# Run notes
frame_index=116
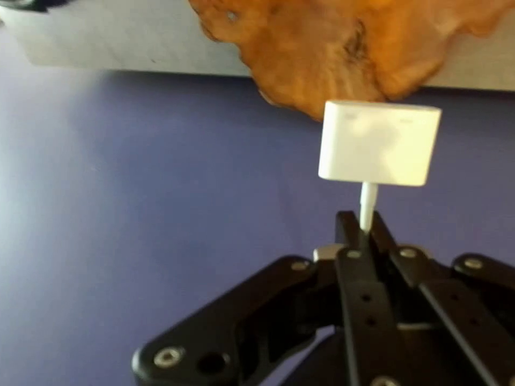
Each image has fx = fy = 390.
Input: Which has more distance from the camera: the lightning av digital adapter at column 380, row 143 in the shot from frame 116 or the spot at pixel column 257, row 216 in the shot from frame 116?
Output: The spot at pixel column 257, row 216 in the shot from frame 116.
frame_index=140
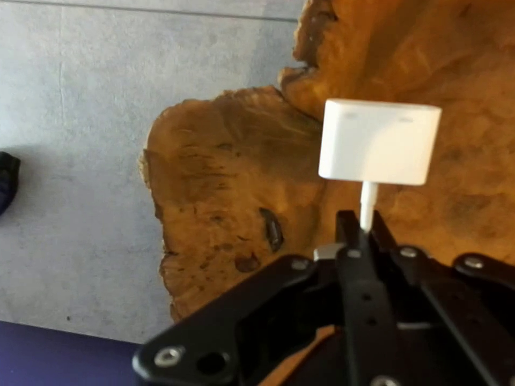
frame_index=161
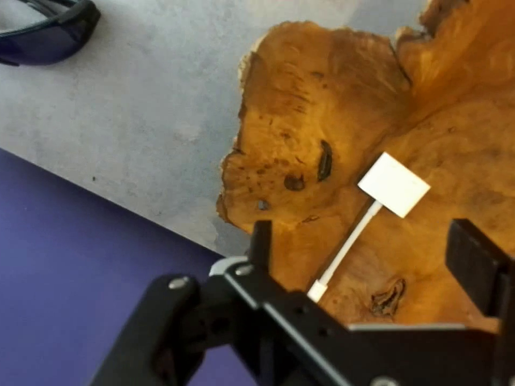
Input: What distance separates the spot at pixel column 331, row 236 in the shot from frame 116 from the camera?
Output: About 282 millimeters.
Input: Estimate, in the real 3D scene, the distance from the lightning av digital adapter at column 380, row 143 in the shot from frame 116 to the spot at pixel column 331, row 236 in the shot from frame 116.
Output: About 163 millimeters.
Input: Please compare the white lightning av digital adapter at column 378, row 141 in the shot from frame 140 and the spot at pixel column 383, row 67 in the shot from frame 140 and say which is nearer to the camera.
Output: The white lightning av digital adapter at column 378, row 141 in the shot from frame 140.
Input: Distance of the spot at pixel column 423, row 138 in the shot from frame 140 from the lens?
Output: About 126 millimeters.
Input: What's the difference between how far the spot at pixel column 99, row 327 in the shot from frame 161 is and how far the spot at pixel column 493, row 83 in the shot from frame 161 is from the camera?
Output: About 44 millimeters.
